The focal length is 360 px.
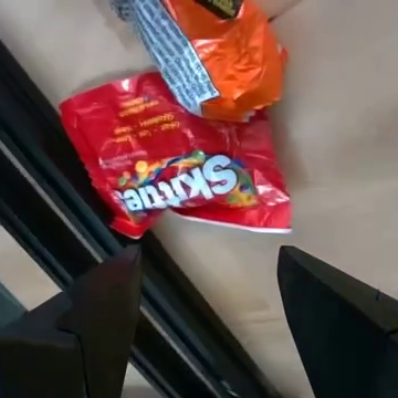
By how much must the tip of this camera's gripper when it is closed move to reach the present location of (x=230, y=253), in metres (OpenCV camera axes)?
(0.009, 0.005, 0.054)

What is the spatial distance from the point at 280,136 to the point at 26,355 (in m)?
0.103

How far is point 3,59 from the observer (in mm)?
144

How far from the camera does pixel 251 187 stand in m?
0.126

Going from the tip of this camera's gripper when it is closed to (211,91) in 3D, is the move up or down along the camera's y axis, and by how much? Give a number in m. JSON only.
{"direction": "up", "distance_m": 0.051}

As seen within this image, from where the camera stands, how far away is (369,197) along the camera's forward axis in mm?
123

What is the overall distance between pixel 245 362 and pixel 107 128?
0.153 m

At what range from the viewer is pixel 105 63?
0.131 m

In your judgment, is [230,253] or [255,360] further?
[255,360]

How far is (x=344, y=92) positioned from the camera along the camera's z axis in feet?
0.352

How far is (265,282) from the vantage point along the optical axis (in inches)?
6.50

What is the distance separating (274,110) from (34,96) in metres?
0.101

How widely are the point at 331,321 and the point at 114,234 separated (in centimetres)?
10.9

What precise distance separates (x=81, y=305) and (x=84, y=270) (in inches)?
5.42

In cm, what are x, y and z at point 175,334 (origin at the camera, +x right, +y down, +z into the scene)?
(-1.3, 7.3, 19.2)

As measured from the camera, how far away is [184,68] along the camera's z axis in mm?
104

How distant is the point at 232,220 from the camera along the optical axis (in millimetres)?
135

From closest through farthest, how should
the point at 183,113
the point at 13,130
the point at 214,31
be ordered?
the point at 214,31 < the point at 183,113 < the point at 13,130

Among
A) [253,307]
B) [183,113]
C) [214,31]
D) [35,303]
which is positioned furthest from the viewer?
[35,303]

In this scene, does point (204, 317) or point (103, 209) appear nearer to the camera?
point (103, 209)

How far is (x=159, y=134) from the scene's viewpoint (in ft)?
0.422

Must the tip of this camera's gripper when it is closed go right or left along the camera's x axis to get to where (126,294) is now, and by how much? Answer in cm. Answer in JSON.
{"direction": "left", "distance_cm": 2.2}

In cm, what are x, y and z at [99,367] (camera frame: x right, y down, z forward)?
(-1.9, 3.1, 6.5)

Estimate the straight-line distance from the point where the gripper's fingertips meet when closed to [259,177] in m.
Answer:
0.035

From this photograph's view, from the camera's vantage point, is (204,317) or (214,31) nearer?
(214,31)

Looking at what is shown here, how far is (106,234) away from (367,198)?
0.109 m

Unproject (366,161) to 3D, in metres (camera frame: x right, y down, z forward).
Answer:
(0.053, -0.012, 0.116)
